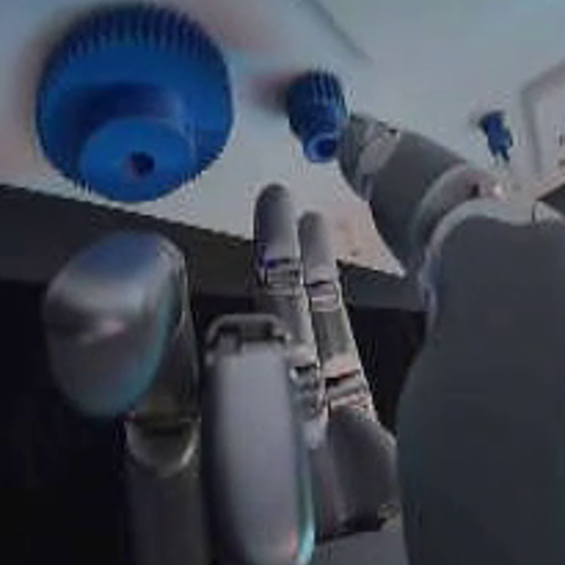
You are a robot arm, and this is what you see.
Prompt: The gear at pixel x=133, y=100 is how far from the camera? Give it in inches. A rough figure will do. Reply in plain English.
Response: Roughly 4 in.

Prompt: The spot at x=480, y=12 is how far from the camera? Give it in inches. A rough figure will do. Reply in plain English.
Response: Roughly 4 in.

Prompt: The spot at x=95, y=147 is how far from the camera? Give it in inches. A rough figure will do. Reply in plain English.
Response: Roughly 4 in.

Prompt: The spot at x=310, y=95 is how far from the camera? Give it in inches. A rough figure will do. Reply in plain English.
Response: Roughly 5 in.

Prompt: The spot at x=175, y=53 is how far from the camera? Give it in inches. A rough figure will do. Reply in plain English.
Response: Roughly 4 in.

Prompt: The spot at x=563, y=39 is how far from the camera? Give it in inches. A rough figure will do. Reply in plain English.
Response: Roughly 5 in.

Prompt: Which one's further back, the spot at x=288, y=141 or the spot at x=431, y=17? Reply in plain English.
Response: The spot at x=288, y=141 is more distant.

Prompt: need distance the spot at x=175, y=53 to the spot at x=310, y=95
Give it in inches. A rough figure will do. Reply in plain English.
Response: Just about 2 in.

